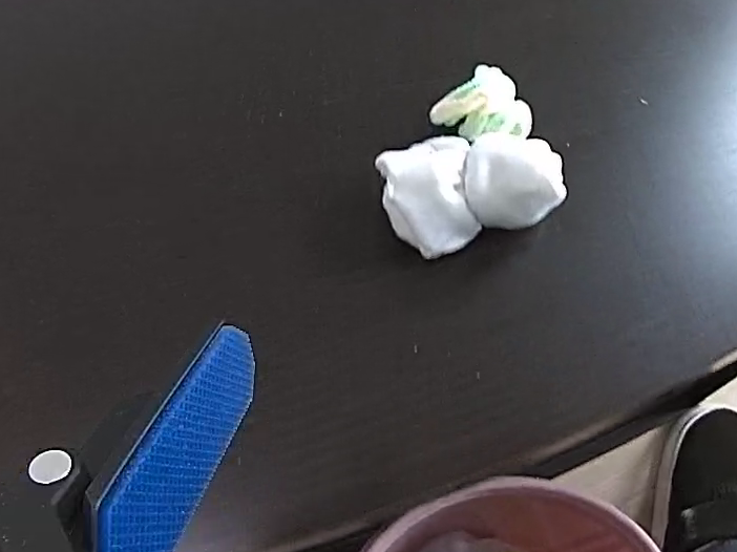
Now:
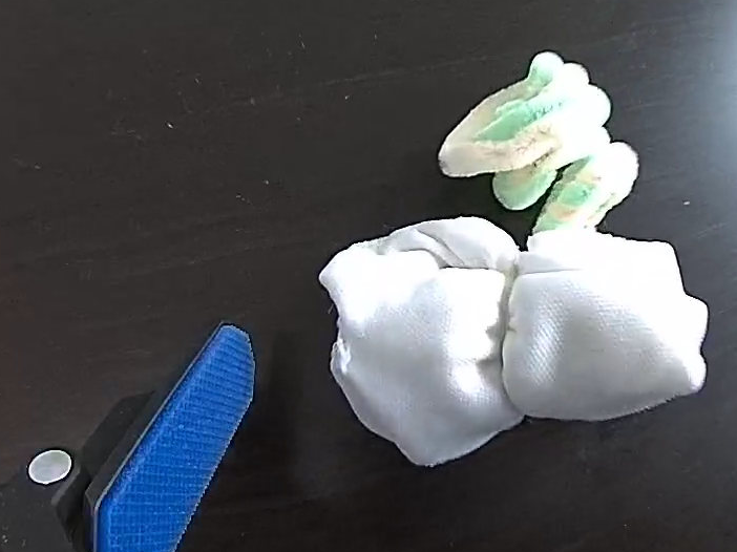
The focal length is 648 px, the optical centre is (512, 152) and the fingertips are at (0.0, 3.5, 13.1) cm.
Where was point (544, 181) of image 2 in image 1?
[483, 120]
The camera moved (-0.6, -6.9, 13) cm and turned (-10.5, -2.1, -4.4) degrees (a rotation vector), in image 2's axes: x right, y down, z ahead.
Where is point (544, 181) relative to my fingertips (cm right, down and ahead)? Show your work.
Match in image 1: (483, 120)
Lens distortion: small
Without the rotation = (483, 120) rotated by (10.5, 2.1, 4.4) degrees = (514, -3)
Parallax in y = -3 - 181 = -184 px
Pixels from centre = -3 - 152 = -155 px
Depth = (focal length * move down - pixels from centre * move ahead) / parallax = (648 * (-6.9) - (-155) * 13) / (-184) = (-4471.2 - (-2015)) / (-184) = -2456.2 / (-184) = 13.3 cm
Right of the camera = (x - centre x) * depth / focal length = (544 - 512) * 13.3 / 648 = 0.7 cm
Down from the camera = (y - centre y) * depth / focal length = (181 - 152) * 13.3 / 648 = 0.6 cm
From the fingertips = (right, down, depth) - fingertips = (0.7, 0.6, 13.3) - (0.0, 3.5, 13.1) = (0.7, -2.9, 0.2) cm
Between the fingers? no
